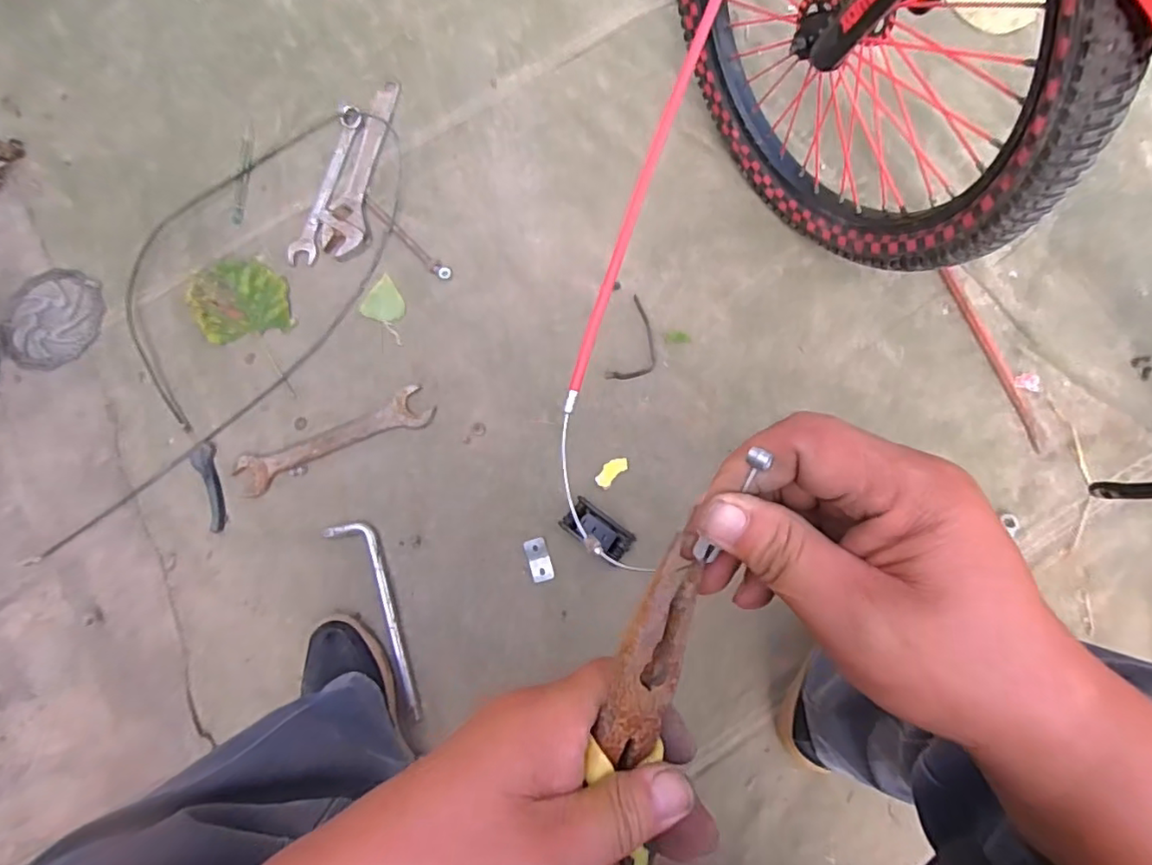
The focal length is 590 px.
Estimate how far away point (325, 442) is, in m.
0.760
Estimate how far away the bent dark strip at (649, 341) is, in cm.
76.2
